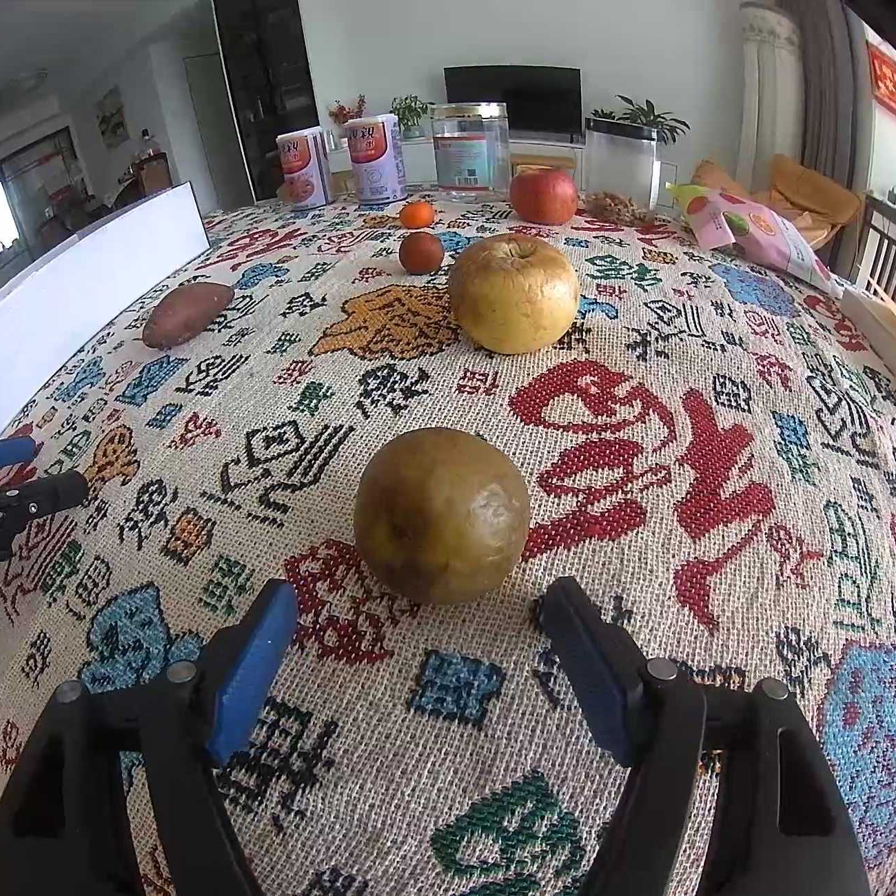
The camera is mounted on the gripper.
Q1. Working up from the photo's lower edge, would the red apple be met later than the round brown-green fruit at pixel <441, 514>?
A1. yes

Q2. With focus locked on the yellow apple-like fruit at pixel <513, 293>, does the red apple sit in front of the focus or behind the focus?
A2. behind the focus

